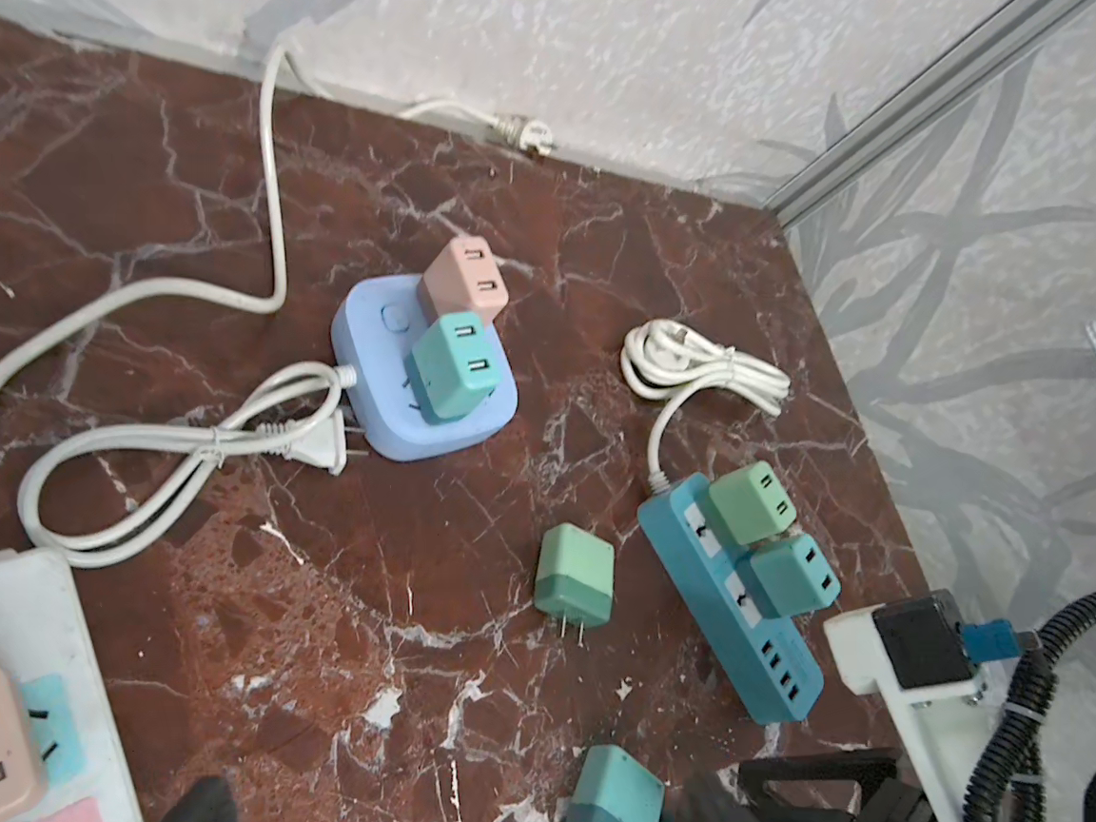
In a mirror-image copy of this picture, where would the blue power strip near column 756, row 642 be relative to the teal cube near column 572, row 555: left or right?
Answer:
left
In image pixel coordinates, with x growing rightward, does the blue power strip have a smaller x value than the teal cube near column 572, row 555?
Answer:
no
